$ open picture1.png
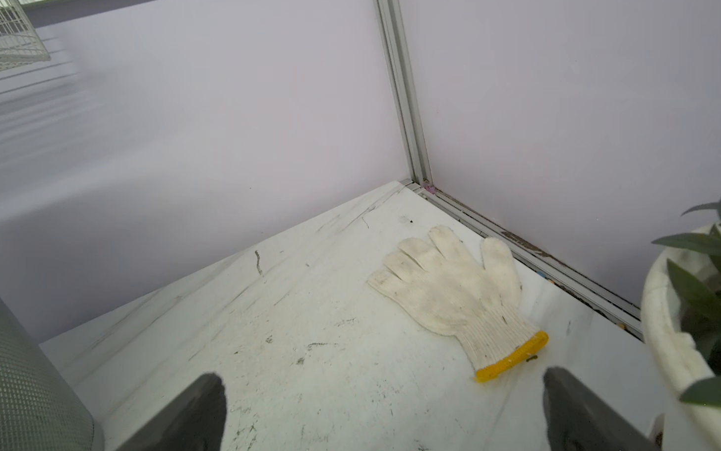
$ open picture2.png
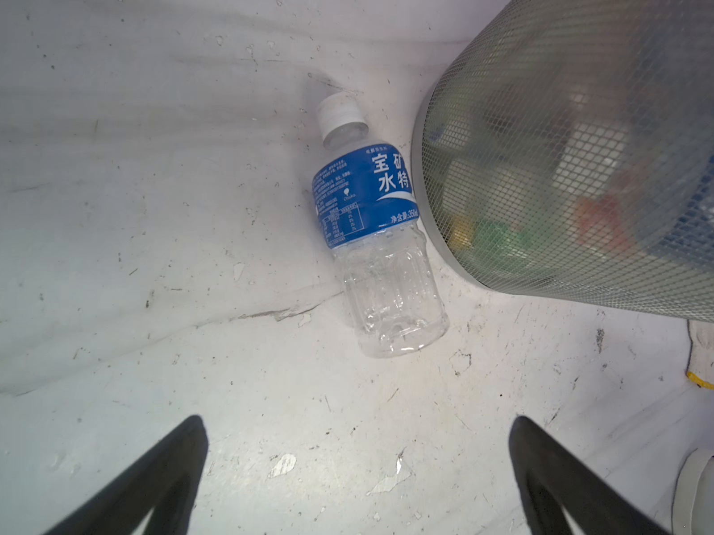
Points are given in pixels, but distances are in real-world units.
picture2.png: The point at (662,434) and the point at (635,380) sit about 10.1 centimetres from each other.
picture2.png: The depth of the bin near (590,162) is 13.6 centimetres.
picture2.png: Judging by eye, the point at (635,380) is 38.8 centimetres from the camera.
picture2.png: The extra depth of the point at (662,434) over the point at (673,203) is 29.4 centimetres.
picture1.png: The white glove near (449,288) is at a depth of 36.7 centimetres.
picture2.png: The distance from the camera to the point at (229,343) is 19.8 centimetres.
